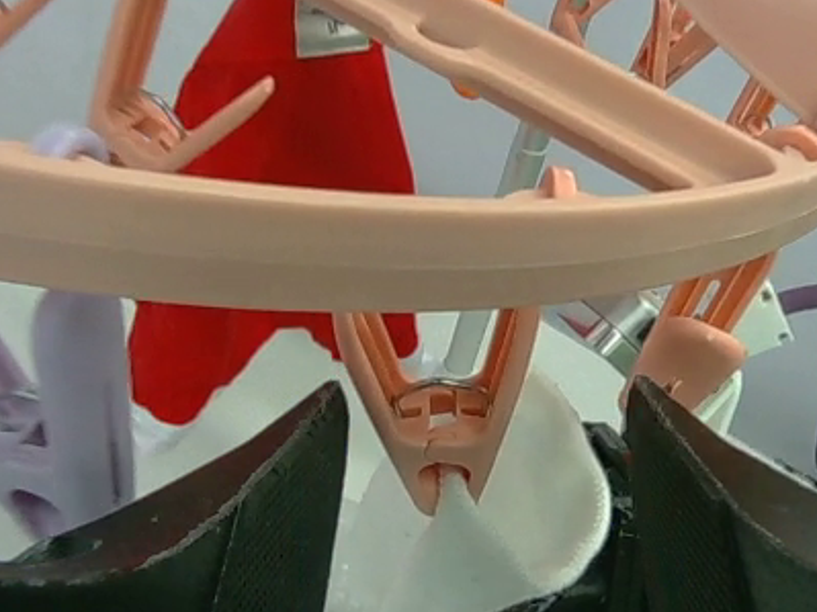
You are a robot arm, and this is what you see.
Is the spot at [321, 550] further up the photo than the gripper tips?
no

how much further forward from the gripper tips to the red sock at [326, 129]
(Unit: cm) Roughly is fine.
around 17 centimetres

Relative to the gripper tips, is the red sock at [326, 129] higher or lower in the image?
higher

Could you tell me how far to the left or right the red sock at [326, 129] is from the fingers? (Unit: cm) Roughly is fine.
left by 6 centimetres

